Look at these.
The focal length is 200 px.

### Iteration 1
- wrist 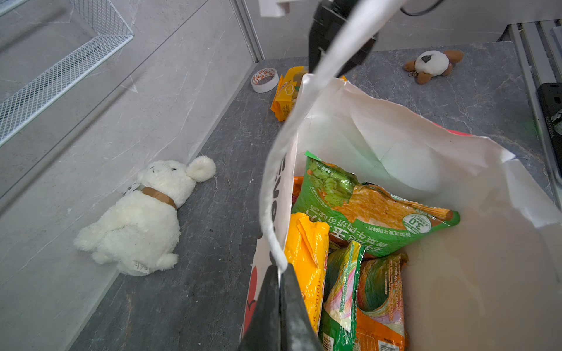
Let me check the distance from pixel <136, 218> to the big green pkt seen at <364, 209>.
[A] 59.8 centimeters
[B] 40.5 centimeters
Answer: [B] 40.5 centimeters
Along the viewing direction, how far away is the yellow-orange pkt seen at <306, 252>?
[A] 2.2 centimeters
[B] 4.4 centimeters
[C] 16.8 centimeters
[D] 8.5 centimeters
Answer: [C] 16.8 centimeters
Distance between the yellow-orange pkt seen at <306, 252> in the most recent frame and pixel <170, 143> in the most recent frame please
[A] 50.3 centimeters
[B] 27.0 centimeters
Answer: [A] 50.3 centimeters
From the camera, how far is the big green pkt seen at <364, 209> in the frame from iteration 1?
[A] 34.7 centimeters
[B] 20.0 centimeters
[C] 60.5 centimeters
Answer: [B] 20.0 centimeters

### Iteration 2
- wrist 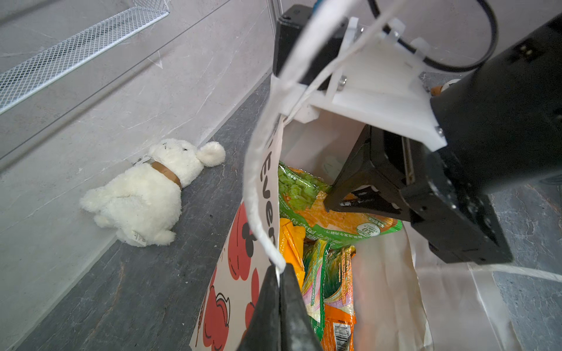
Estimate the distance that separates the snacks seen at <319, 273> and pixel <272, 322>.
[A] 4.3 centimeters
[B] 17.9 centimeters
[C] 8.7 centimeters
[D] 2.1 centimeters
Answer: [B] 17.9 centimeters

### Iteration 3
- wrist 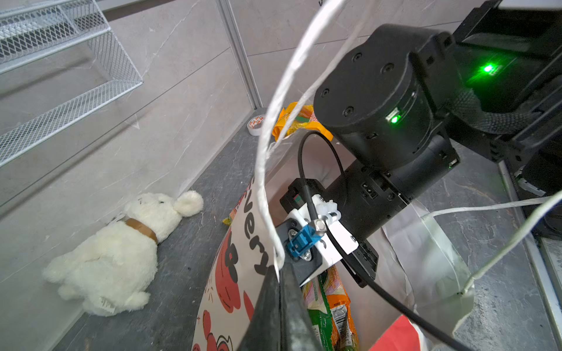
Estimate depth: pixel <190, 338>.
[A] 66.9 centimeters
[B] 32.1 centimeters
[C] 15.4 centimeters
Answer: [B] 32.1 centimeters
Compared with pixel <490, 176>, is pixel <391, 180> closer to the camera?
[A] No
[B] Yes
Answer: [B] Yes

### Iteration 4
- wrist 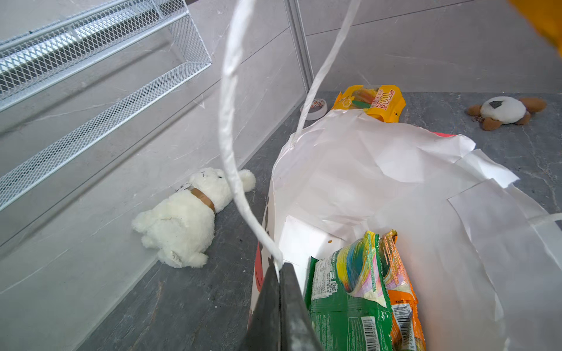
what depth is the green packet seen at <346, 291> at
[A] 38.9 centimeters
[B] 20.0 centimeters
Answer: [B] 20.0 centimeters
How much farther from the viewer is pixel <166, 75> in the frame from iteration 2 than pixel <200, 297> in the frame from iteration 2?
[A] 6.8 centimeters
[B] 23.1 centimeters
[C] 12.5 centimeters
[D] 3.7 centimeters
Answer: [C] 12.5 centimeters
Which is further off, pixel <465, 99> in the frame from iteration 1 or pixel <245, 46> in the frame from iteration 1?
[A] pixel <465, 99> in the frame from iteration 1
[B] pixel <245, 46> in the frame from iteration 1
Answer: [B] pixel <245, 46> in the frame from iteration 1
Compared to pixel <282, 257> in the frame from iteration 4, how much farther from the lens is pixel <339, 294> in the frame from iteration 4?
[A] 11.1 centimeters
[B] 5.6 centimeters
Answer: [A] 11.1 centimeters
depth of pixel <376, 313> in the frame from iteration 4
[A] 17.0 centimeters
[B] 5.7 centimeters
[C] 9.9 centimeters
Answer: [A] 17.0 centimeters
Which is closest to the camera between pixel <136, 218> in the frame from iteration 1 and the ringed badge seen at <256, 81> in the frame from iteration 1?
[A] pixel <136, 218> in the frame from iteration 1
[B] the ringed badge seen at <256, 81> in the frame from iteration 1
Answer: [A] pixel <136, 218> in the frame from iteration 1
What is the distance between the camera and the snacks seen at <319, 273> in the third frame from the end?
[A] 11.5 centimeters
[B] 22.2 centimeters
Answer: [B] 22.2 centimeters
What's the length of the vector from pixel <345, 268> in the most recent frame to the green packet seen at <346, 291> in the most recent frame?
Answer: 2.1 centimeters.
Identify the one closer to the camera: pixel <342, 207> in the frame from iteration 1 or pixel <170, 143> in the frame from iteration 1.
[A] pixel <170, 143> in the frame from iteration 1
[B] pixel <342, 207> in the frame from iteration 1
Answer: [B] pixel <342, 207> in the frame from iteration 1
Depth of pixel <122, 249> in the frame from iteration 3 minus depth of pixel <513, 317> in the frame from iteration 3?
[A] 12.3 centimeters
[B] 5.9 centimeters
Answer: [A] 12.3 centimeters
